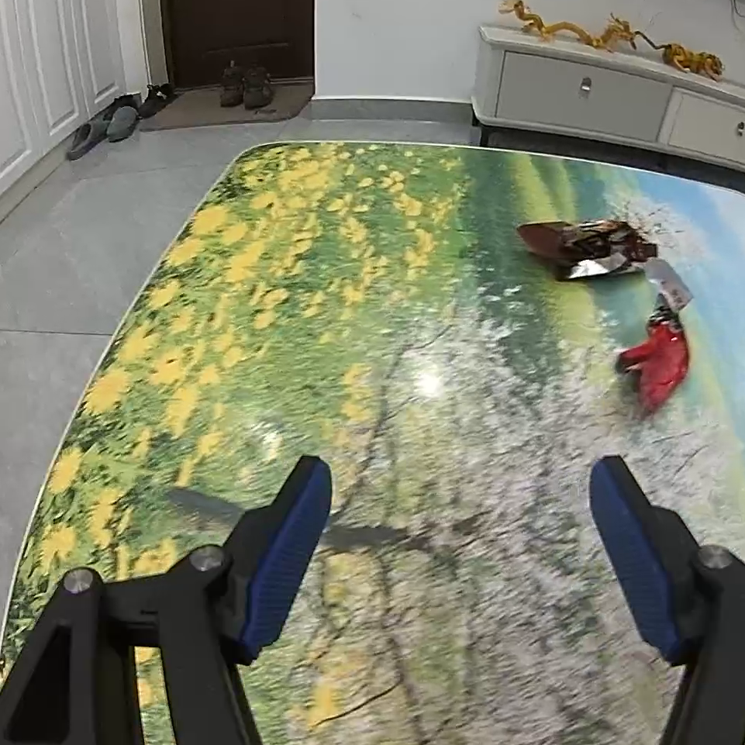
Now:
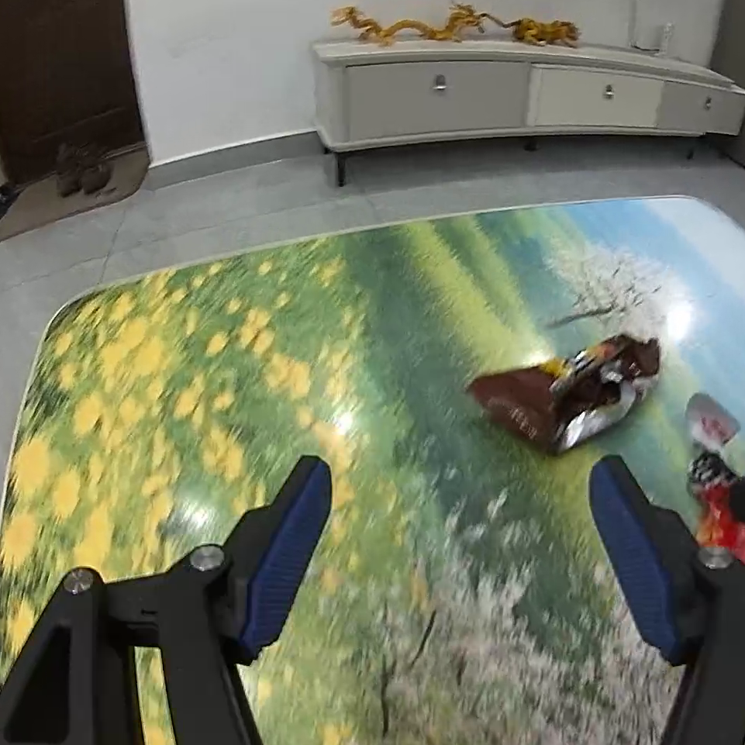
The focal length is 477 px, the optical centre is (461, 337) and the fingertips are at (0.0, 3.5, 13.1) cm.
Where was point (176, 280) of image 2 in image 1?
[324, 150]
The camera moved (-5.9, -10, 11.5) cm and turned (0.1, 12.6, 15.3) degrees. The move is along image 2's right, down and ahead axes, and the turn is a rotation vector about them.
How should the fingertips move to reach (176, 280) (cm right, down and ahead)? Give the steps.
Match in image 1: (324, 150)
Lens distortion: too large to triangulate
Estimated depth: about 28.5 cm
Right of the camera: about -19.7 cm
Down from the camera: about -4.0 cm
Offset = (right, down, depth) - fingertips = (-19.7, -4.0, 28.5) - (0.0, 3.5, 13.1) = (-19.7, -7.5, 15.4) cm
Is that point where the fingertips would close? no
